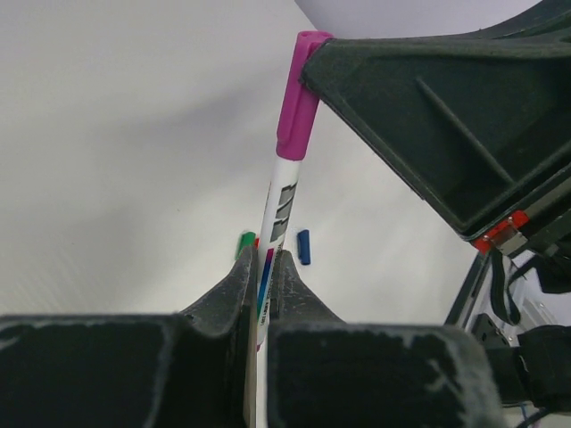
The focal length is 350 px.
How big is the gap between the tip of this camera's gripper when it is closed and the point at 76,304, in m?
0.203

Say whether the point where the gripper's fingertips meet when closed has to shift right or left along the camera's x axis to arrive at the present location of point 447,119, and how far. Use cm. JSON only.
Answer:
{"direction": "right", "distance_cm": 5.1}

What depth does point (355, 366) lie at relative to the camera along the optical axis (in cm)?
3.2

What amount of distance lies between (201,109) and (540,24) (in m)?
0.357

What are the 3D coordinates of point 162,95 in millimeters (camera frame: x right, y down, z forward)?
(-137, -136, 392)

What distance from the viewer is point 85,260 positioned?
0.280 meters

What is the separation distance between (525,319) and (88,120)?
29.28 inches

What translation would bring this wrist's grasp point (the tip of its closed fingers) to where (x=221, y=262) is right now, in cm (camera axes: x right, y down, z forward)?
(-6.3, 2.7, 19.6)

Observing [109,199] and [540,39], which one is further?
[109,199]

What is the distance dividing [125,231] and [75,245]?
4.1cm

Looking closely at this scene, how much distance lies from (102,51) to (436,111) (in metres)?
0.388

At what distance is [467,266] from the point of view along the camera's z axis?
0.586 m

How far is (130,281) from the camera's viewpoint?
11.50 inches

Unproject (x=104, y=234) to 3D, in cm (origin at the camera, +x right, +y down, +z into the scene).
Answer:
(-15.4, 1.5, 29.7)

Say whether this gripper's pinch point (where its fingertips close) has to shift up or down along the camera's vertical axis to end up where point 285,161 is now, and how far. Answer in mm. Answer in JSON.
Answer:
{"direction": "up", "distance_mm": 38}

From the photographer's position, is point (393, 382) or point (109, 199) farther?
point (109, 199)

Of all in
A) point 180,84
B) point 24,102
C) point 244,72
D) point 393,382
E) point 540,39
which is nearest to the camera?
point 393,382

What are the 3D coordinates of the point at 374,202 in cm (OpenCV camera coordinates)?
(13.3, -2.0, 51.9)

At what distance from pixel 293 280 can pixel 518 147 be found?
88 mm

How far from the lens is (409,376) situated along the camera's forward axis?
0.031 meters

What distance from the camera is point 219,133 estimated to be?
41.4 centimetres

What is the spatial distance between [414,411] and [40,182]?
338 millimetres

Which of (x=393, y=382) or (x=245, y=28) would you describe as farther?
(x=245, y=28)

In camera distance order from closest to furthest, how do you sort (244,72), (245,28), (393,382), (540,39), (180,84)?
(393,382) → (540,39) → (180,84) → (244,72) → (245,28)

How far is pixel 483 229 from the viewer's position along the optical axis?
0.395ft

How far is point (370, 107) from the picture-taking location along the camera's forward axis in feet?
0.356

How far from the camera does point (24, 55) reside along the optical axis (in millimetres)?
325
